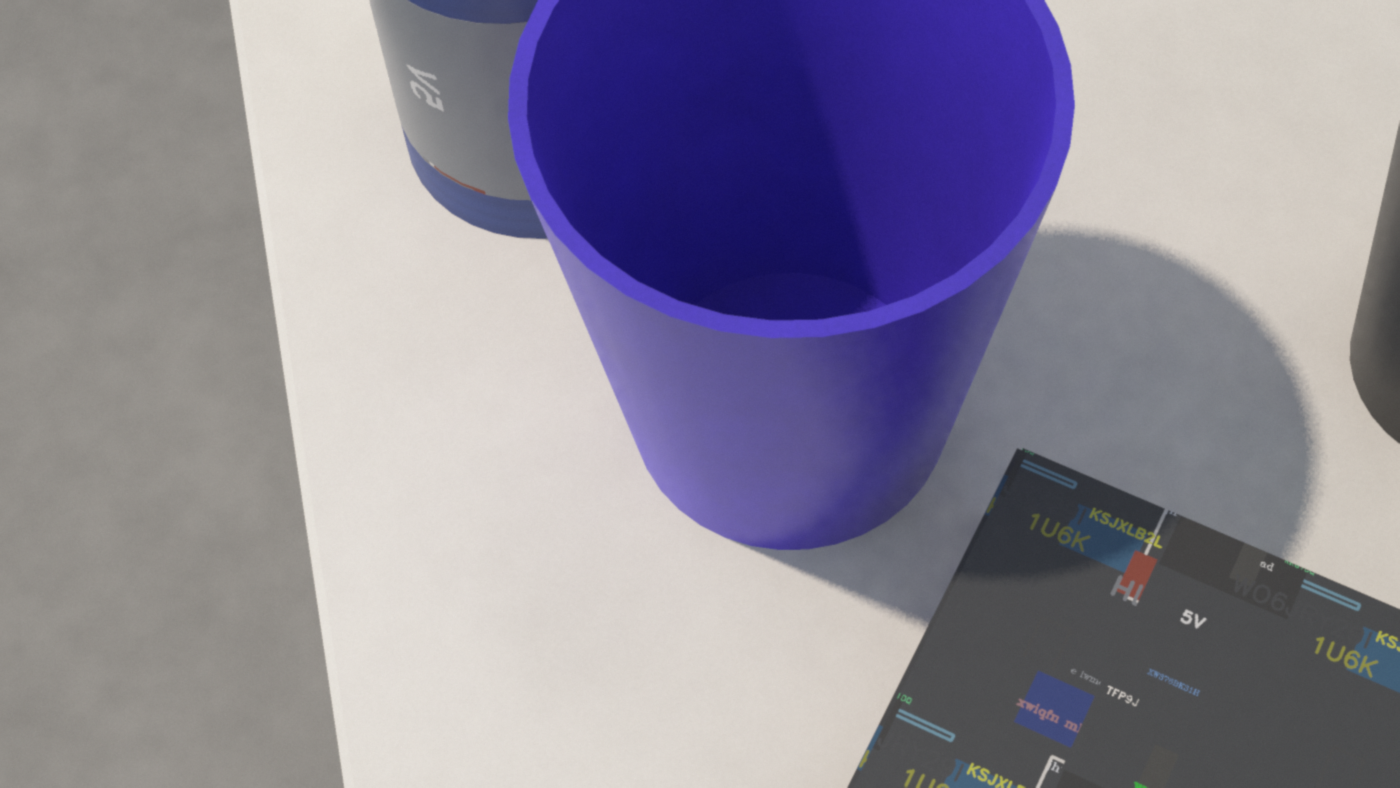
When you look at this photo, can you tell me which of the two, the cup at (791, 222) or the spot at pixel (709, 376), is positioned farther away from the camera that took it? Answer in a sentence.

Ranking the cup at (791, 222) and the spot at pixel (709, 376) by depth, the farther comes out as the cup at (791, 222).

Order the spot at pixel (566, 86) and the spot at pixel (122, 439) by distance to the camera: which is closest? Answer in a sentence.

Looking at the spot at pixel (566, 86) and the spot at pixel (122, 439), what sits nearer the lens is the spot at pixel (566, 86).

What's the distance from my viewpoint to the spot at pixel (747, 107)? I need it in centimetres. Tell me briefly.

The spot at pixel (747, 107) sits 44.0 centimetres from the camera.

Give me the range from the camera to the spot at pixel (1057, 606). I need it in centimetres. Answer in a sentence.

The distance between the lens and the spot at pixel (1057, 606) is 41.3 centimetres.

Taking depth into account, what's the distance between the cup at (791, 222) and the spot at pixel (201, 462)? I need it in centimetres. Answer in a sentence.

The estimated distance from the spot at pixel (201, 462) to the cup at (791, 222) is 73.4 centimetres.

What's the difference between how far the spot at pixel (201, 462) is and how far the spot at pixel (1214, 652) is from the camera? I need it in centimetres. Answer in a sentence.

With the spot at pixel (1214, 652) set to zero depth, the spot at pixel (201, 462) sits at 74.3 centimetres.

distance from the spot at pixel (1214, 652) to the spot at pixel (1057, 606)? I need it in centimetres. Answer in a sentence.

The Euclidean distance from the spot at pixel (1214, 652) to the spot at pixel (1057, 606) measures 2.8 centimetres.

